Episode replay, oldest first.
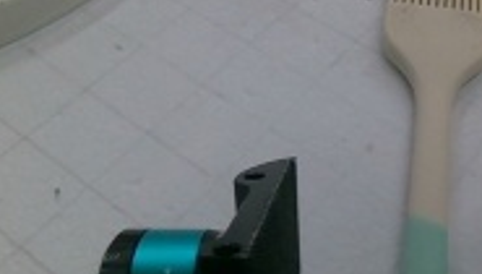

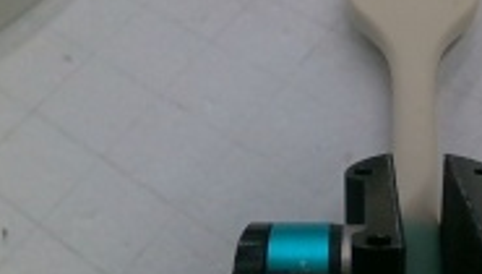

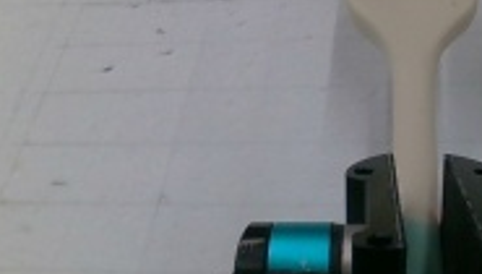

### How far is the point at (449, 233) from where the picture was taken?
About 8.6 centimetres.

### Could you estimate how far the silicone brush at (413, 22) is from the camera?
About 12.7 centimetres.

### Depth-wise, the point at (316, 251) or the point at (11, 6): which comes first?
The point at (316, 251).

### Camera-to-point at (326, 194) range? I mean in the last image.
About 14.9 centimetres.

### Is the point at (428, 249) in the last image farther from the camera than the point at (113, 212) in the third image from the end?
Nope.

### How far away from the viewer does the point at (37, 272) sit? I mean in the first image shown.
About 13.6 centimetres.

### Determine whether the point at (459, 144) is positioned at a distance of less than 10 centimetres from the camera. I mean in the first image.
Nope.

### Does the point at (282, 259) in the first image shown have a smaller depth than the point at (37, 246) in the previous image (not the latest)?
Yep.

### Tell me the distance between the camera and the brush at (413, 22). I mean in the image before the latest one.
About 12.7 centimetres.

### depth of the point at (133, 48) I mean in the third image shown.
About 20.1 centimetres.

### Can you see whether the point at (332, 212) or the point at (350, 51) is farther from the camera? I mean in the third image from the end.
The point at (350, 51).

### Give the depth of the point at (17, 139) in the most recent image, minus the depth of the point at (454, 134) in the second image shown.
6.8 centimetres.

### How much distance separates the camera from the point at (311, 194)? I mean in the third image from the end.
About 13.9 centimetres.

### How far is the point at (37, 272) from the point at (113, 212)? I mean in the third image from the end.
About 2.0 centimetres.

